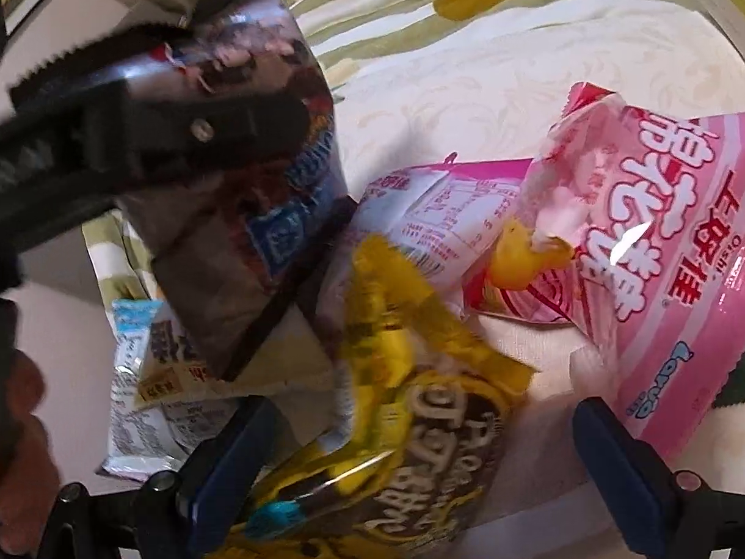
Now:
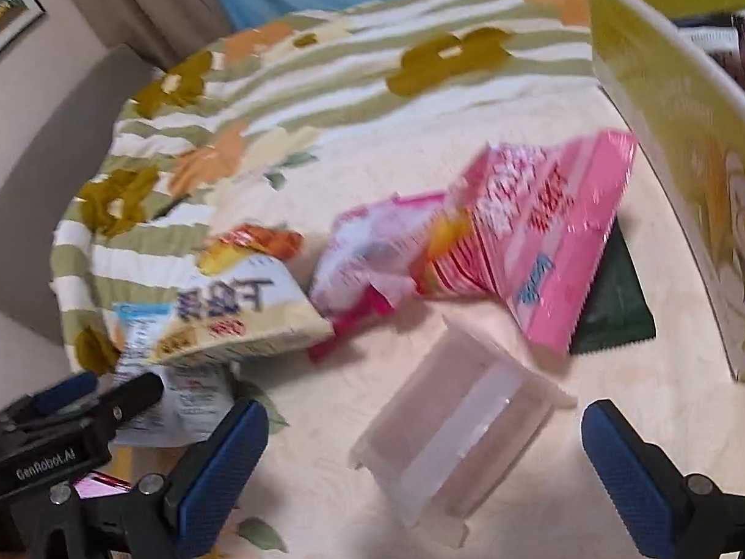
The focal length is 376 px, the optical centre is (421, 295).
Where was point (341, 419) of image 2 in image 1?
hidden
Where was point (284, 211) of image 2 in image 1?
hidden
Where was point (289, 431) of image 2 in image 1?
hidden
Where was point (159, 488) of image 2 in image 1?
on the gripper
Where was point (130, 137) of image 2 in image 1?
hidden
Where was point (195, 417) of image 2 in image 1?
hidden
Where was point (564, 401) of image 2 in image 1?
hidden
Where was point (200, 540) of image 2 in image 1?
on the gripper
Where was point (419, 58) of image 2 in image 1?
out of view
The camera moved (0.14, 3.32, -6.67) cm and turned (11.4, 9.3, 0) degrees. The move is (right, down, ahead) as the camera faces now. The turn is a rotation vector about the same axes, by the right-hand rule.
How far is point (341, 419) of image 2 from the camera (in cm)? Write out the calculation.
Same point in image 1: hidden, so can't triangulate
Estimated depth ≈ 19.6 cm
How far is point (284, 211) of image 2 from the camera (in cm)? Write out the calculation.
Same point in image 1: hidden, so can't triangulate
Estimated depth ≈ 29.4 cm
